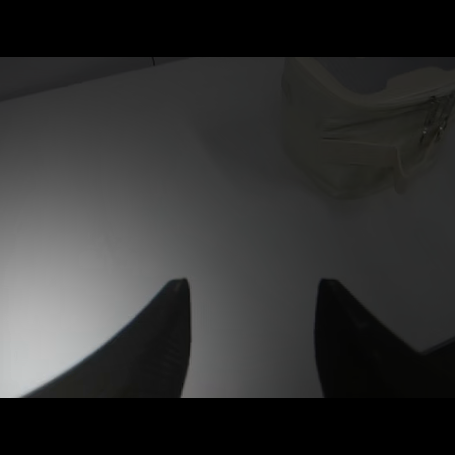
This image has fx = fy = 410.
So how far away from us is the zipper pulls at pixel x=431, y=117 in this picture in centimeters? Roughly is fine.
40 cm
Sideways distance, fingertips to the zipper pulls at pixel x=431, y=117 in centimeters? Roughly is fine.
right by 18 cm
